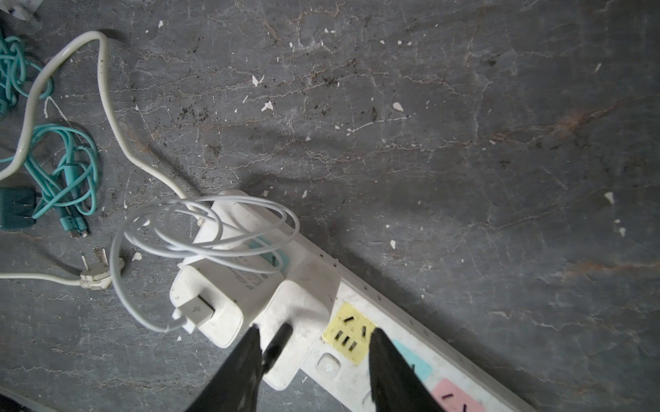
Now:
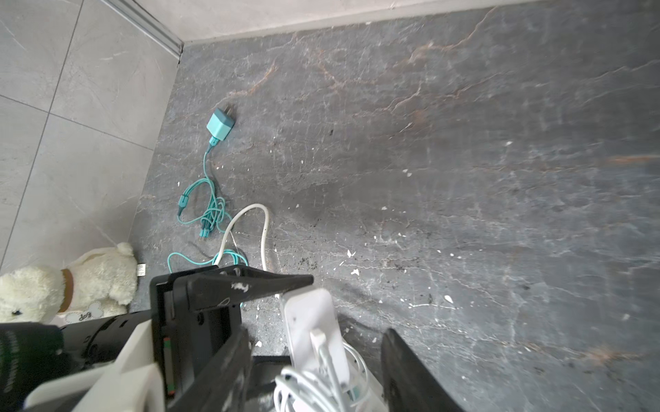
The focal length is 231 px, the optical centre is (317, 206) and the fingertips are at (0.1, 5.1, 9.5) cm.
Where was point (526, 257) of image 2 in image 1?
[492, 20]
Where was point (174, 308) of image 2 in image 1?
out of view
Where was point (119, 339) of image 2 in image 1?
out of view
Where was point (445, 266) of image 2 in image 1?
[391, 62]
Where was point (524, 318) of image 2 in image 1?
[489, 103]
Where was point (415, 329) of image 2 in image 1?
[357, 161]
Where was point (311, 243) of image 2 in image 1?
[194, 80]
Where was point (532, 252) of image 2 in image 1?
[500, 11]
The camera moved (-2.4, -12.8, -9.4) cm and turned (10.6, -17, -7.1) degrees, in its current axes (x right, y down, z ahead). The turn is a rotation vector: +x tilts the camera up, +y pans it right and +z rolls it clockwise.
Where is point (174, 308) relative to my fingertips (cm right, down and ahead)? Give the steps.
Match in image 1: out of view, so can't triangulate
Depth ≈ 13.9 cm
Right of the camera ≈ -8.6 cm
Down from the camera ≈ 5.7 cm
Offset = (right, down, depth) - fingertips = (-8.6, 5.7, 13.9) - (0.1, 5.1, 9.5) = (-8.7, 0.6, 4.4) cm
Between the fingers? no
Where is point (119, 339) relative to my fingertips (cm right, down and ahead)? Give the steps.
Match in image 1: out of view, so can't triangulate
Depth ≈ 16.0 cm
Right of the camera ≈ -13.7 cm
Down from the camera ≈ 8.6 cm
Offset = (right, down, depth) - fingertips = (-13.7, 8.6, 16.0) - (0.1, 5.1, 9.5) = (-13.8, 3.5, 6.5) cm
Between the fingers? no
